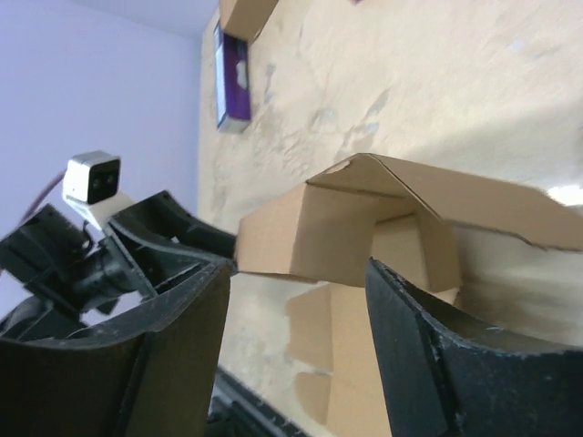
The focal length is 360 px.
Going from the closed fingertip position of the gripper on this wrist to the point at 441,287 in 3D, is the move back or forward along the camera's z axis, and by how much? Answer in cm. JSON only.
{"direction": "forward", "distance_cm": 8.3}

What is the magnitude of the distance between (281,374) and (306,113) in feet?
1.038

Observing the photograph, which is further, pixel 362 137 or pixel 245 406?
pixel 245 406

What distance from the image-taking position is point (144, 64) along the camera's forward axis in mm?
783

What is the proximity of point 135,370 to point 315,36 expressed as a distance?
41.9 cm

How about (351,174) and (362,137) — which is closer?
(351,174)

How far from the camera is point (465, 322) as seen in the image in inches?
3.22

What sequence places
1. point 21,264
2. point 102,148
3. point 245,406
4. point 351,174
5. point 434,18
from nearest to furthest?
1. point 351,174
2. point 434,18
3. point 21,264
4. point 245,406
5. point 102,148

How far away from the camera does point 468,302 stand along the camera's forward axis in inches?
9.25

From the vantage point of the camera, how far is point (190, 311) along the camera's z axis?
0.101 metres

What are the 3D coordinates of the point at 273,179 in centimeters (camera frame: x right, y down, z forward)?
(-3.3, -5.9, 48.0)

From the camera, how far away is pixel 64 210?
683 mm

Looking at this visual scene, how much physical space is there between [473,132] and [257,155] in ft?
1.124

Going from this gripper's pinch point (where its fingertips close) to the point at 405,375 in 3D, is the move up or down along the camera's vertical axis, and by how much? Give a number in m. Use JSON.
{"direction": "down", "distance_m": 0.023}

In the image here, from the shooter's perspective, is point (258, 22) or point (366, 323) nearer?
point (366, 323)

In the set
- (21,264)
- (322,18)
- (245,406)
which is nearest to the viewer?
(21,264)

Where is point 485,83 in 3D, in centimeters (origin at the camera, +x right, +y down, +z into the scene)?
(12.2, -9.2, 23.0)

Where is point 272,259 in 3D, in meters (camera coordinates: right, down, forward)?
(-0.017, 0.024, 0.242)

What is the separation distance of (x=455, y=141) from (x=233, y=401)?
0.494 metres

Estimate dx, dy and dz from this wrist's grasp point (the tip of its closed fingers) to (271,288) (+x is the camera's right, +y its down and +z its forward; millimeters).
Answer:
(-35, 67, 324)

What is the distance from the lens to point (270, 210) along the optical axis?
271 mm

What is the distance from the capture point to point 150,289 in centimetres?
32.3

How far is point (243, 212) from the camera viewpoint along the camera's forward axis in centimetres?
56.0

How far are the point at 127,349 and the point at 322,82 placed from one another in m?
0.375

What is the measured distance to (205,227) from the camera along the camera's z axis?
14.69 inches

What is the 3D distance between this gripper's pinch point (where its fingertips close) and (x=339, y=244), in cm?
7.6

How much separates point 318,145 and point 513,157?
0.700 feet
